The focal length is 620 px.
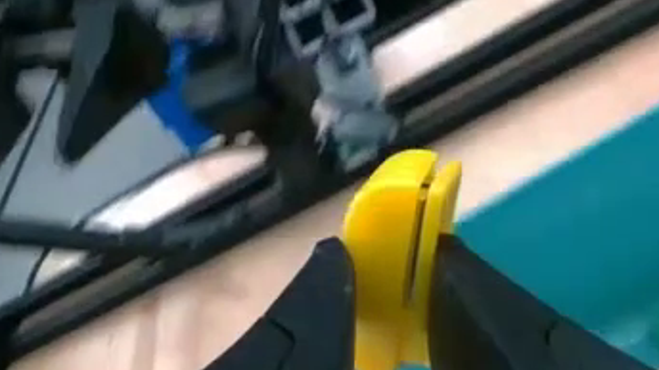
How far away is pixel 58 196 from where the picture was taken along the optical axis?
2644mm

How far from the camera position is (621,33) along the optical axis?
48.4cm

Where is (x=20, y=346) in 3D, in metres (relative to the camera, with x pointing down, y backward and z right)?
(0.154, -0.598, -0.297)

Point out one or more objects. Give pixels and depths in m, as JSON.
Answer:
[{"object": "small yellow staple remover", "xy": [395, 250], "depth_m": 0.102}]

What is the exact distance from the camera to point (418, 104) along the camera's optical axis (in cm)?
53.9

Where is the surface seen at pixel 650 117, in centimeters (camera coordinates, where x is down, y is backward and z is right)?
(-3.0, -27.5, 14.3)

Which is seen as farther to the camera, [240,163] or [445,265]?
[240,163]

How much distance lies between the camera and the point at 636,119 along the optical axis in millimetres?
275

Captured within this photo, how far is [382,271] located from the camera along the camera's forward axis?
10.3cm

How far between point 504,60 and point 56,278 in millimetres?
484

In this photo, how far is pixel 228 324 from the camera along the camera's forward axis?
49.4 centimetres

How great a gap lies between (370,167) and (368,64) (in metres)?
0.124

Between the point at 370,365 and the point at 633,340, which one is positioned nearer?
the point at 370,365

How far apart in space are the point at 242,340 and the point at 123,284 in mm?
543

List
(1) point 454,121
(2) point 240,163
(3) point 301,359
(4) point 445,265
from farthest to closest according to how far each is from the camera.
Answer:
(2) point 240,163 → (1) point 454,121 → (4) point 445,265 → (3) point 301,359

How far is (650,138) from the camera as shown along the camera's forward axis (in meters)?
0.280

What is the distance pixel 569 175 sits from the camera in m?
0.285

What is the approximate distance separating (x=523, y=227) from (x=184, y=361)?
0.307 metres
